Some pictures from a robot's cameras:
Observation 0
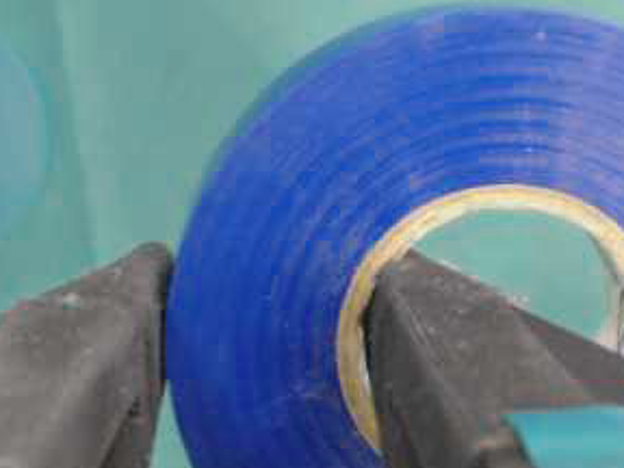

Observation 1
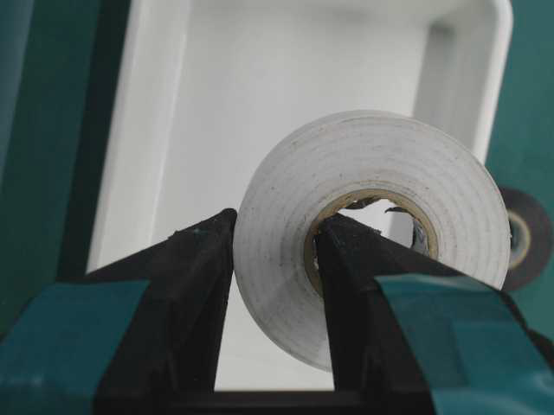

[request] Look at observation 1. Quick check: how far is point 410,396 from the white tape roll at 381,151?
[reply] 0.076 metres
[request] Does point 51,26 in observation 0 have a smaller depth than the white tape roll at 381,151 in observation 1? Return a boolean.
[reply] false
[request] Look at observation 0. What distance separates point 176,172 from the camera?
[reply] 0.378 metres
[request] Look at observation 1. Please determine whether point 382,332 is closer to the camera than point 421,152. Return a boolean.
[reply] true
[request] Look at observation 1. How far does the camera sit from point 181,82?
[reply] 0.381 metres
